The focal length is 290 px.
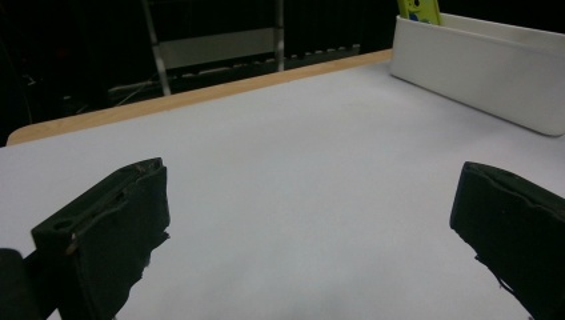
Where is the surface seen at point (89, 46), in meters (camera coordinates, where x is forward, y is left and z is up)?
(1.292, 0.867, 0.516)

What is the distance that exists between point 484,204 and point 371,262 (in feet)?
0.49

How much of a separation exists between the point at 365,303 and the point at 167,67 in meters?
1.72

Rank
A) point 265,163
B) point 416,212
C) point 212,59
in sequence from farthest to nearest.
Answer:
point 212,59 → point 265,163 → point 416,212

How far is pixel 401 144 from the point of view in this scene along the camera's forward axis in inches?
13.24

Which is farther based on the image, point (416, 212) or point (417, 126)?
point (417, 126)

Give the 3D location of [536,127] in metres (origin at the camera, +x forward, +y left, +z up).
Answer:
(0.352, -0.311, 0.041)

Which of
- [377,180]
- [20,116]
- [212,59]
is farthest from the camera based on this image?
[212,59]

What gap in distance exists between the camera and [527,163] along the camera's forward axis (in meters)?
0.31

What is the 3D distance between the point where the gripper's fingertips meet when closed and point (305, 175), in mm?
179

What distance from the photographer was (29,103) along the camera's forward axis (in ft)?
3.81

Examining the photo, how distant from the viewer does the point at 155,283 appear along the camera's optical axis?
198 millimetres

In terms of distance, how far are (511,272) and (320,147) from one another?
0.27 m

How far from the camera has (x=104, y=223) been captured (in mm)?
61

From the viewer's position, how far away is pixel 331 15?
242.0cm

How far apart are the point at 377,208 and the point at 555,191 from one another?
180mm

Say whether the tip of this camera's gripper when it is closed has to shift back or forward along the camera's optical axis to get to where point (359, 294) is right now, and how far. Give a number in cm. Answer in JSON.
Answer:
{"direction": "forward", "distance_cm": 8.0}

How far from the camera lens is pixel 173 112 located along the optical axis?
0.40 m

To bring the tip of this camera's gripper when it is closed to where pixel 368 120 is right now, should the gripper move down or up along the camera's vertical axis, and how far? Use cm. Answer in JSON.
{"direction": "up", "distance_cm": 6.0}

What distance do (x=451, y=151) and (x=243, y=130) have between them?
9.65 inches

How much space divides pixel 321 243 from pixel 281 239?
3.1 centimetres

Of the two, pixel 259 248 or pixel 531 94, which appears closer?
pixel 259 248

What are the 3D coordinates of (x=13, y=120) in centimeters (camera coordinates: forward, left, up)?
(114.7, 107.2, 15.9)

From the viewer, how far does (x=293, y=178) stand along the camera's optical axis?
288 millimetres

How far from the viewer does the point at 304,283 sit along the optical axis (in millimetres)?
199

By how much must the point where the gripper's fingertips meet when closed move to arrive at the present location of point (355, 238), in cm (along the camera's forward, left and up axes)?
(11.7, -4.8, -5.4)
